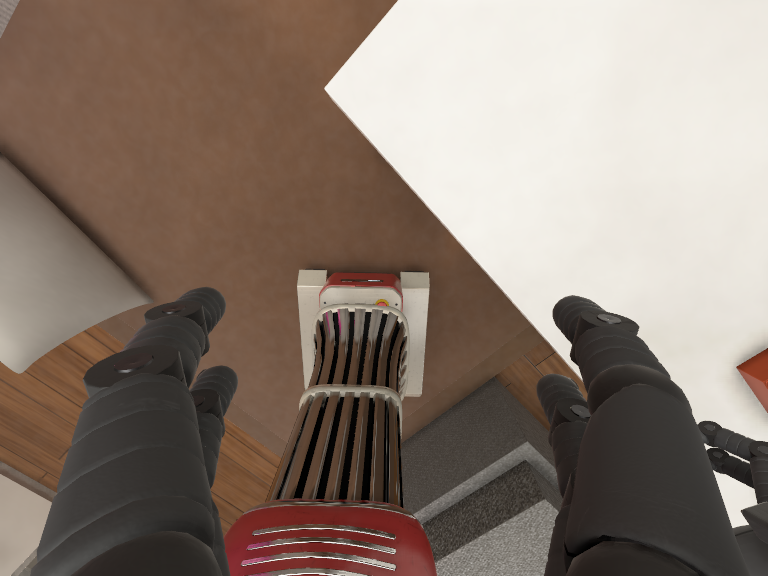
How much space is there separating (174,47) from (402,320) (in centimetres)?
112.4

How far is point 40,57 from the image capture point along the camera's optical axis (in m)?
0.994

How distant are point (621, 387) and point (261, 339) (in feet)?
4.565

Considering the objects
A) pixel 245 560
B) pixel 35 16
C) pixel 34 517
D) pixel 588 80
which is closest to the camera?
pixel 588 80

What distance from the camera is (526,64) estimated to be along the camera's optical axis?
0.368 m

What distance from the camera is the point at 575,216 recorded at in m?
0.425

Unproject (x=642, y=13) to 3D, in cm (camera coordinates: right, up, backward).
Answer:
(29.0, 30.8, -35.0)

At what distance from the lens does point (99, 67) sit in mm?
1001

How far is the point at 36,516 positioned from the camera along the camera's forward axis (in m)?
1.550

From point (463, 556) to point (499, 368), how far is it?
0.673 metres

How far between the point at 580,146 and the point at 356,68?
0.294 metres

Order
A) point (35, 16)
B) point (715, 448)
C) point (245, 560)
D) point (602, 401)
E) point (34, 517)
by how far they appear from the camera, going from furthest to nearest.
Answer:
point (34, 517) > point (35, 16) > point (245, 560) > point (715, 448) > point (602, 401)

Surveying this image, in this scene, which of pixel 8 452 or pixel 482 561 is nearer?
pixel 482 561

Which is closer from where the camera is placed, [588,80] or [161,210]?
[588,80]

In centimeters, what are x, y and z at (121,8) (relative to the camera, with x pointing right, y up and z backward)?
(-79.7, 84.9, -94.9)

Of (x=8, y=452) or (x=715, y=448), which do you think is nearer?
(x=715, y=448)

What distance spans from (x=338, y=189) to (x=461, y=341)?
78.2cm

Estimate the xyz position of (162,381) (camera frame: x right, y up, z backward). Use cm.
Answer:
(-4.8, -2.0, -6.7)

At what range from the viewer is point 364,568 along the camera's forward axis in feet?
1.339

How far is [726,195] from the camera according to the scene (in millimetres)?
414

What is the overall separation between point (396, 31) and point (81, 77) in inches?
49.17

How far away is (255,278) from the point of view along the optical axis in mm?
1233

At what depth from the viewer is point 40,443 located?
156.7 cm
